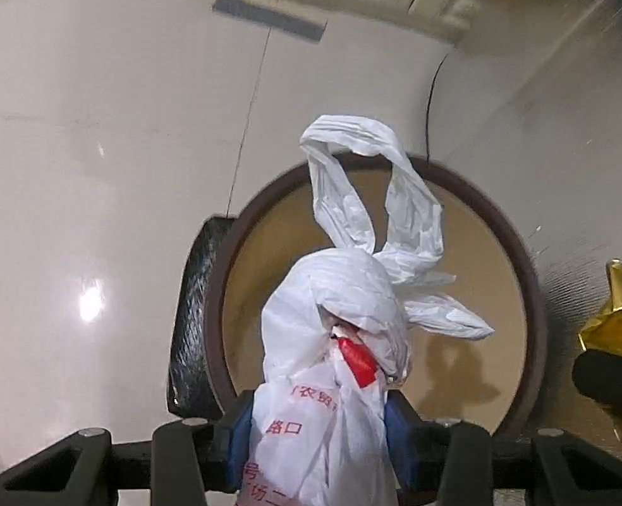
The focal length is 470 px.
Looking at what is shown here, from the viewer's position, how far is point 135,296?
0.762 m

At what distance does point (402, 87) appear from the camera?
37.67 inches

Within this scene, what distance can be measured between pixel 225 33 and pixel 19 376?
78.1 cm

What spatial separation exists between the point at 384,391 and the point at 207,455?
6.2cm

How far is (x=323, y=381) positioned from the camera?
0.133 m

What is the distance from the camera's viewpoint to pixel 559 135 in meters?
0.483

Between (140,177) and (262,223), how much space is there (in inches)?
22.96

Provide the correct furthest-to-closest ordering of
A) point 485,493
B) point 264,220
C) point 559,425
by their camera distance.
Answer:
1. point 559,425
2. point 264,220
3. point 485,493

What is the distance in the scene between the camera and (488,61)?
2.306 ft

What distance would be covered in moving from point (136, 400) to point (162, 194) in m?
0.361

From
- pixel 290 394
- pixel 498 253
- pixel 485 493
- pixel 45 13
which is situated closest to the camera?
pixel 485 493

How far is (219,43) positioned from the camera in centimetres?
90.5

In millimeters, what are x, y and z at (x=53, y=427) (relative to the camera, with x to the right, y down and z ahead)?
(-444, 289, 679)

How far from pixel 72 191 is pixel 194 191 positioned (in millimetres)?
232

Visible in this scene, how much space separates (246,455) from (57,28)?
107.2cm

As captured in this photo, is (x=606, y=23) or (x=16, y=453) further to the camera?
(x=16, y=453)

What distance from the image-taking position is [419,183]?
160mm

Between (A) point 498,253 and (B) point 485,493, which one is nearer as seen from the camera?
(B) point 485,493

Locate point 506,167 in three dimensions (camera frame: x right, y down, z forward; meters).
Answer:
(0.264, -0.119, 0.596)

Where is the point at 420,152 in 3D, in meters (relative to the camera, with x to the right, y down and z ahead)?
(0.219, -0.207, 0.925)

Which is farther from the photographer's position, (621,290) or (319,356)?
(621,290)

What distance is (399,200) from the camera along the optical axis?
0.555 ft

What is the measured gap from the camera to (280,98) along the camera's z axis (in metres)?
0.899
